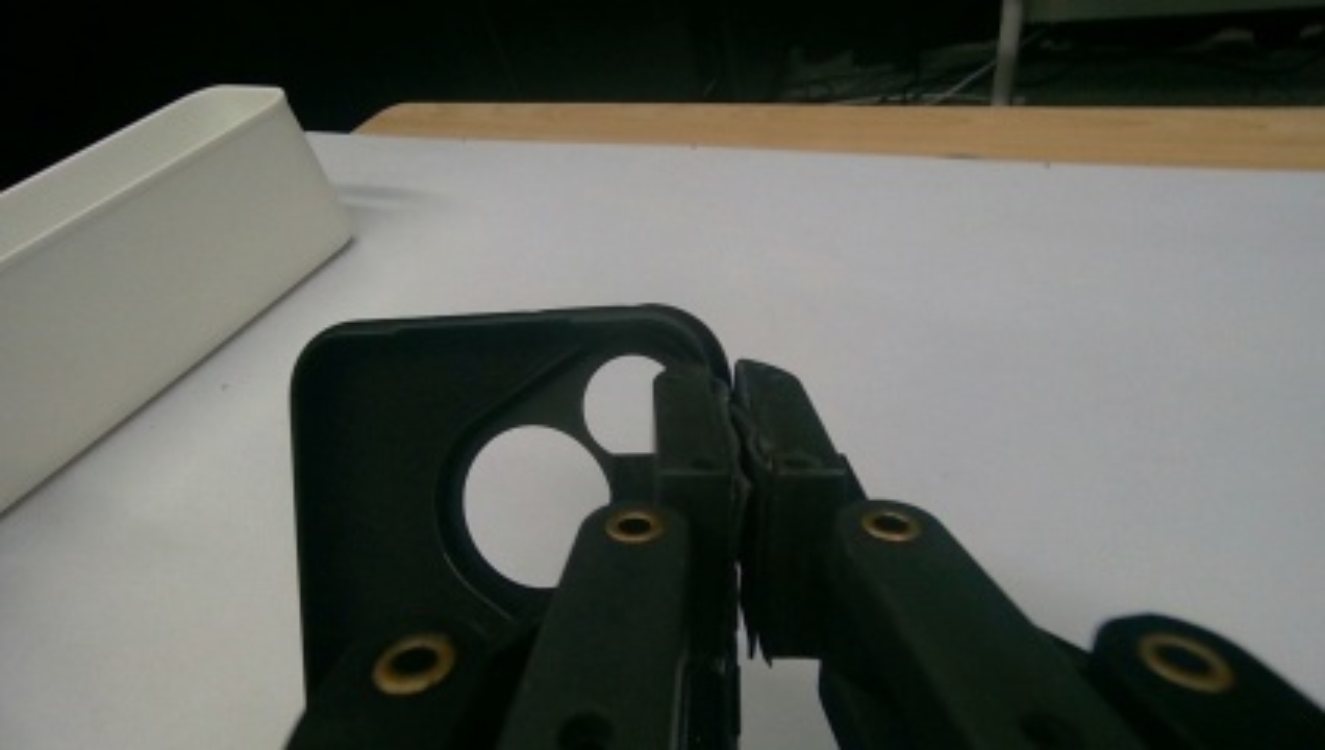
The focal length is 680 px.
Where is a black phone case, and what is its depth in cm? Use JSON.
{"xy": [423, 470], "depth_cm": 12.4}
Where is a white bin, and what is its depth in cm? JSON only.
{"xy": [142, 248], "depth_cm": 33.4}
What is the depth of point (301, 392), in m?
0.116
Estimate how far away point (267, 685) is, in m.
0.226
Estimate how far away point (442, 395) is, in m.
0.120
